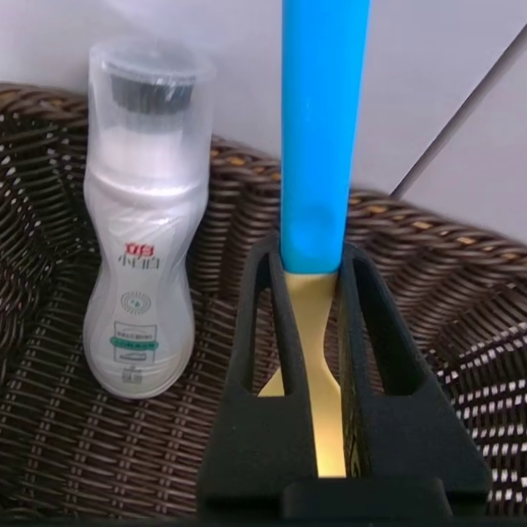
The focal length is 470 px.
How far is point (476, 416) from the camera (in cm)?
25.0
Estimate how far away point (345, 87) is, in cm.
9.1
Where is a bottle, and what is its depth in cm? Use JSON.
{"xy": [150, 75], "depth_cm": 13.6}
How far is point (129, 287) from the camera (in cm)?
18.1
